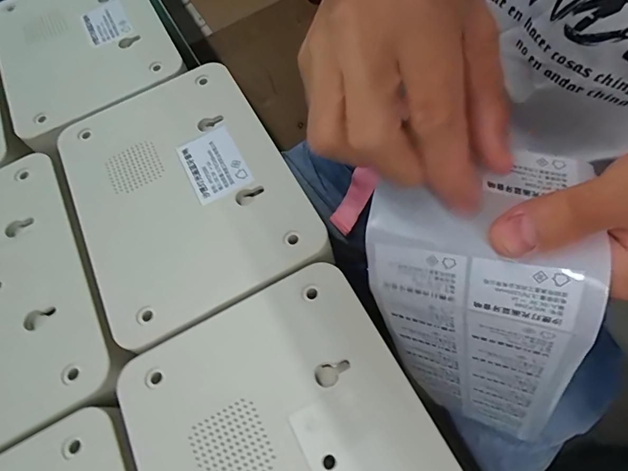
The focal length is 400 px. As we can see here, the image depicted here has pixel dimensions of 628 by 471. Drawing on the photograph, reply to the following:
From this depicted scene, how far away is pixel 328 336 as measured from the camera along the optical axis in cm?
16.4

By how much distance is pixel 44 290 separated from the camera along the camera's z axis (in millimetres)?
185

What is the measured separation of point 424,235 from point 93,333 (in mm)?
151

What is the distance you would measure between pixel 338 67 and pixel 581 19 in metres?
0.15

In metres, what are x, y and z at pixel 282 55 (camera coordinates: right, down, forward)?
(-0.062, -0.353, 0.788)

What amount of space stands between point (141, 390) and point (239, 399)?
41 mm

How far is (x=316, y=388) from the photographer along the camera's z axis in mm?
155

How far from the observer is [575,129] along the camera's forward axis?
0.935 ft

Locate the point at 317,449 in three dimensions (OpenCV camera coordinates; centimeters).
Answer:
(0.1, 7.8, 14.6)

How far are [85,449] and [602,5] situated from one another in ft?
1.02

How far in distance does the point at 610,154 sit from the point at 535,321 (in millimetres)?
182

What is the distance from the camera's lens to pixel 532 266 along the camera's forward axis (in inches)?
6.41

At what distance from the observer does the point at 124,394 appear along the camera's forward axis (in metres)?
0.16

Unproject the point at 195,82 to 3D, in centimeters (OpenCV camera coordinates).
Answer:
(-6.8, -8.8, 23.1)

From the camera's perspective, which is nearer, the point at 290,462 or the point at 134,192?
the point at 290,462

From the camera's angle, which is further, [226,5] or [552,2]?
[226,5]

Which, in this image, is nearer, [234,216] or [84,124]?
[234,216]

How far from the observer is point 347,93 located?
0.526ft

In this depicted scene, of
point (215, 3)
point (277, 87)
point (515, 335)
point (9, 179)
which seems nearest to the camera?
point (515, 335)

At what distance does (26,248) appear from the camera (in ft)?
0.64

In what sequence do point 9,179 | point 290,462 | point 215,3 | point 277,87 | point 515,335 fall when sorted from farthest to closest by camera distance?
1. point 215,3
2. point 277,87
3. point 9,179
4. point 515,335
5. point 290,462

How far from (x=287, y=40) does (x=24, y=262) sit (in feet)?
2.36

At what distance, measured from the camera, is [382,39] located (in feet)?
0.49
